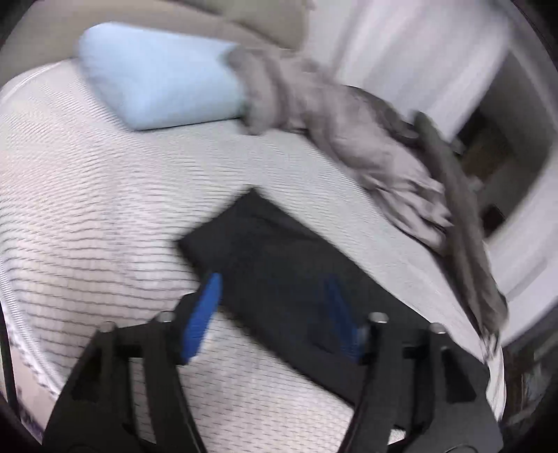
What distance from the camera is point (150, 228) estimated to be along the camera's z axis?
0.210 m

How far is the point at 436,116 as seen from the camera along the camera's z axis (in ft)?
3.588

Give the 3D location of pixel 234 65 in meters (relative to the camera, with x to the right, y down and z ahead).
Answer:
(-0.121, -0.486, 0.523)

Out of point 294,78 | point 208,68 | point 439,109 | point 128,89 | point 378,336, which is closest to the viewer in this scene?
point 378,336

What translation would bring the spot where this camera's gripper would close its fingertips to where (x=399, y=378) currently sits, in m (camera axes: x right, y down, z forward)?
(0.038, 0.012, -0.088)

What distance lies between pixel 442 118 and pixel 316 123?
1.260 m

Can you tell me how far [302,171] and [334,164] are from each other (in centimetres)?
20.5

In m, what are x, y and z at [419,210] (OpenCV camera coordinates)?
(0.506, -0.041, 0.616)

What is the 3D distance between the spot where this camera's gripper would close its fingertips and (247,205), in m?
0.180

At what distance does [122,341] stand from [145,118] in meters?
0.395

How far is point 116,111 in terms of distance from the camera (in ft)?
0.973

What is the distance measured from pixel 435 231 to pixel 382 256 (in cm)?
41.0

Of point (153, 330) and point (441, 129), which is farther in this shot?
point (441, 129)

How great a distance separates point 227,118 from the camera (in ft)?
1.803

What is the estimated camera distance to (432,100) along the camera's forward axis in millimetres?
1061

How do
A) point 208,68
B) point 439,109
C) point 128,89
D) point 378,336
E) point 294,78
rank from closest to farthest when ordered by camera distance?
point 378,336, point 128,89, point 208,68, point 294,78, point 439,109

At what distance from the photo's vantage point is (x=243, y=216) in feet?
0.923

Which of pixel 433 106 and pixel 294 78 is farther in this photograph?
pixel 433 106

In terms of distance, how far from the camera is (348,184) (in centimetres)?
64.7

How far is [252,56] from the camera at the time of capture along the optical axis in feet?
1.744

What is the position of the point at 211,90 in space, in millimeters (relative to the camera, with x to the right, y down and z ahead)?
(-152, -322, 436)

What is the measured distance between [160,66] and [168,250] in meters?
0.407

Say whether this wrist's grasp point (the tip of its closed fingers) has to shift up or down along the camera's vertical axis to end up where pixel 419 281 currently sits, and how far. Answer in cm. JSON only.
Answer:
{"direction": "down", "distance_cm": 13.3}

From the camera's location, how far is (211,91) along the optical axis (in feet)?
1.433

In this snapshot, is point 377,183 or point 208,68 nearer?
point 208,68

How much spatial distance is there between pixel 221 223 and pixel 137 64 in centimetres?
40.9

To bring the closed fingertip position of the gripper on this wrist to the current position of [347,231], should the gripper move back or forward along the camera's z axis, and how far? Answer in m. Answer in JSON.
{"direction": "forward", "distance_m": 0.319}
